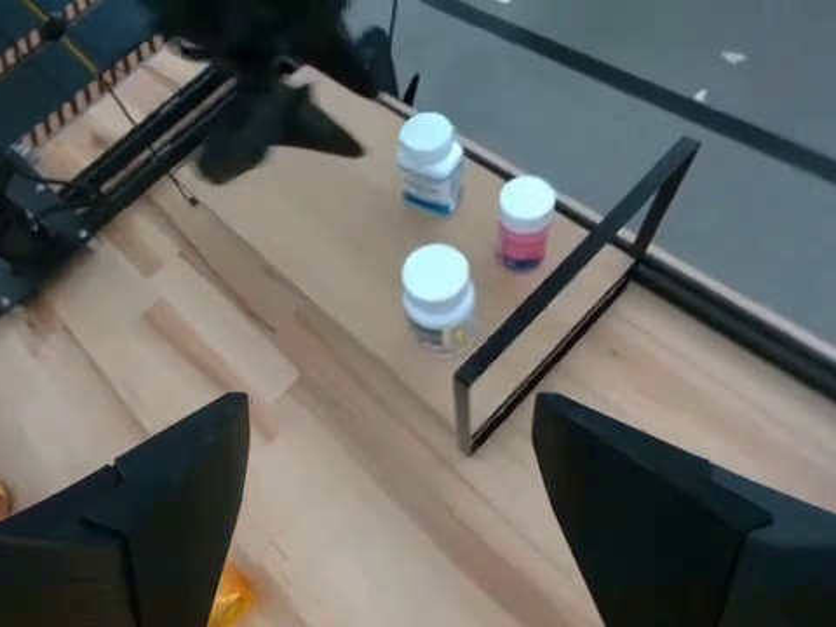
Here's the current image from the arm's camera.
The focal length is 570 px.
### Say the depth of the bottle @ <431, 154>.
0.435 m

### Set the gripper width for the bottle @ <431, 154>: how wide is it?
0.051 m

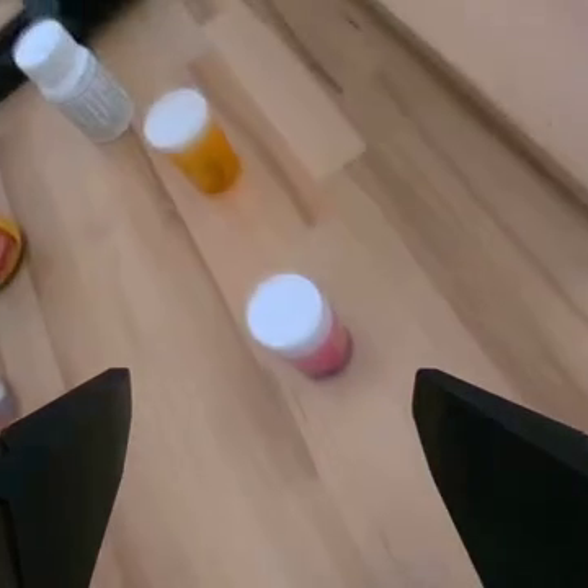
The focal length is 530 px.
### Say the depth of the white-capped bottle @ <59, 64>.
0.387 m

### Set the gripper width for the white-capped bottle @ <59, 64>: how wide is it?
0.046 m

